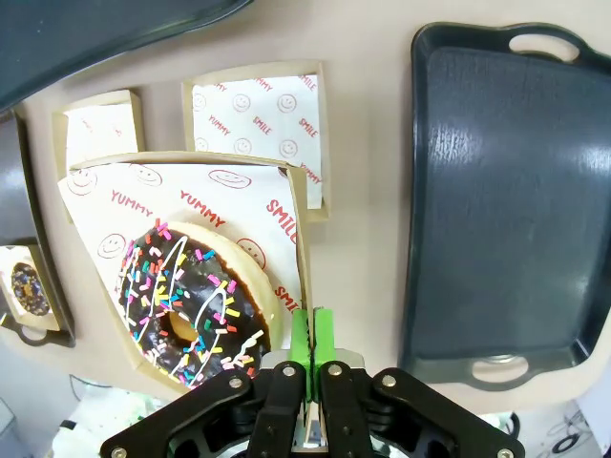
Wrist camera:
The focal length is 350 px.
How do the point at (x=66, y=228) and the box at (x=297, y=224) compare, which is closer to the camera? The box at (x=297, y=224).
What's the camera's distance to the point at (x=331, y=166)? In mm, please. 330 millimetres.
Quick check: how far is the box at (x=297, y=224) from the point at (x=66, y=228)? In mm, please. 420 millimetres.
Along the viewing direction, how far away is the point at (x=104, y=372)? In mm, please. 501 millimetres.
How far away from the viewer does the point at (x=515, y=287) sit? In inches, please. 14 inches.
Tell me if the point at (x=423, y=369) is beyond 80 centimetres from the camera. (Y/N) N.
